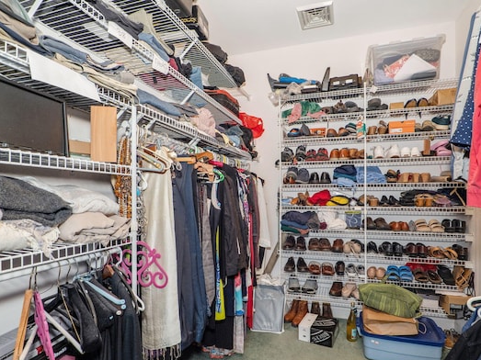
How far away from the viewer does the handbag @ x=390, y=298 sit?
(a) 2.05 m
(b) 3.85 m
a
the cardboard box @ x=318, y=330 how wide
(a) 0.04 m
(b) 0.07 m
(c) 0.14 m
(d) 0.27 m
d
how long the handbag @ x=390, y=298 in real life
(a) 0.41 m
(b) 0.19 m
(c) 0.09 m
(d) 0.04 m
a
